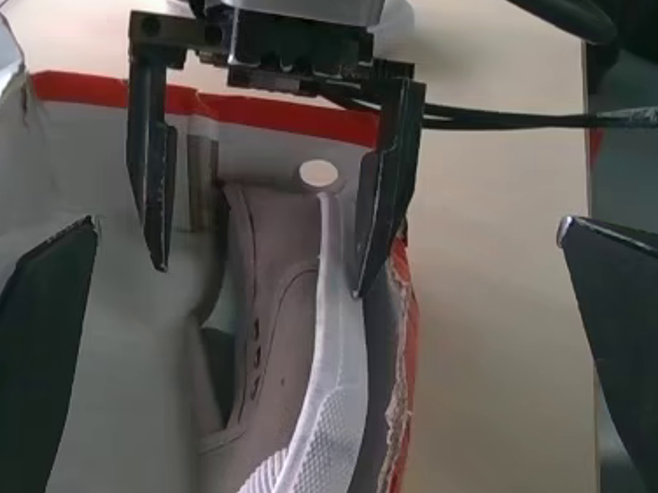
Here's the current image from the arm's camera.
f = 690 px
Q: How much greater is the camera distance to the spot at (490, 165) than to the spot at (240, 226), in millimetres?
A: The front-to-back separation from the spot at (240, 226) back to the spot at (490, 165) is 78 mm.
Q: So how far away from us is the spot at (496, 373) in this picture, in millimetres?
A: The camera sees the spot at (496, 373) at a depth of 274 mm.
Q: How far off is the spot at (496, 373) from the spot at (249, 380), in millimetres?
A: Straight-line distance, the spot at (249, 380) to the spot at (496, 373): 96 mm.
